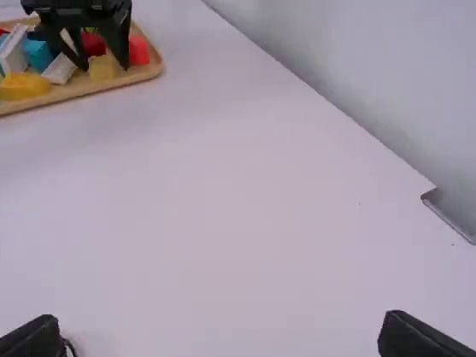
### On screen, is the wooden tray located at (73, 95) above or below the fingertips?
The wooden tray located at (73, 95) appears above the fingertips in the photo.

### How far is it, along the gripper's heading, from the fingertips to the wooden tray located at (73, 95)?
Something like 15.2 inches.

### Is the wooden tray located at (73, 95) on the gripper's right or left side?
Left, judging by the image.

